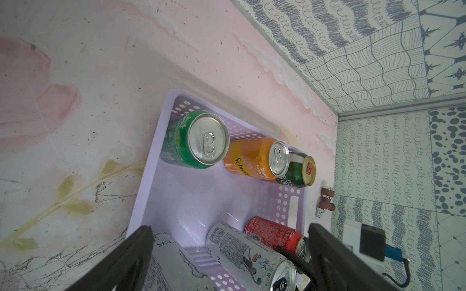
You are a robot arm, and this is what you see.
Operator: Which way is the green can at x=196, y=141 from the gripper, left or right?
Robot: left
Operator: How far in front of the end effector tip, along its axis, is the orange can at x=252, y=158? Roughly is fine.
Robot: approx. 6 inches
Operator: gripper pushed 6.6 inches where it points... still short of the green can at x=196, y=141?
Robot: no
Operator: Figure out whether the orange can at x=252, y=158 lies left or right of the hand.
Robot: right
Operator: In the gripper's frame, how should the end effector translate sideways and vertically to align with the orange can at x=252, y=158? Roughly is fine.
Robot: 1 inch to the right and 2 inches down
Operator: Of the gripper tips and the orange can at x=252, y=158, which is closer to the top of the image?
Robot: the orange can at x=252, y=158
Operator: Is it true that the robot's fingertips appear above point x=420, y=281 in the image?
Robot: yes
